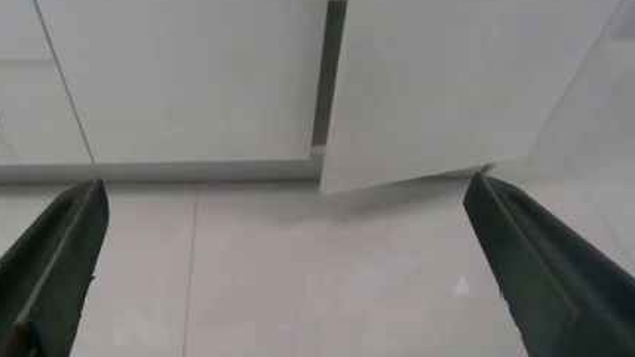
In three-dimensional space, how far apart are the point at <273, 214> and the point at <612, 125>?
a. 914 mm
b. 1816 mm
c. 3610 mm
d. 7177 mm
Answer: a. 914 mm
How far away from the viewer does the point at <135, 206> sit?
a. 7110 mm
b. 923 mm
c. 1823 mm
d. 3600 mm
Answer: b. 923 mm
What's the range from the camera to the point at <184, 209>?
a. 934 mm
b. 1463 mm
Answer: a. 934 mm
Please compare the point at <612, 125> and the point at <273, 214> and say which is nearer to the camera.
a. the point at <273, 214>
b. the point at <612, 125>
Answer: a. the point at <273, 214>
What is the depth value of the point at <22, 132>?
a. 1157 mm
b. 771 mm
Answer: b. 771 mm
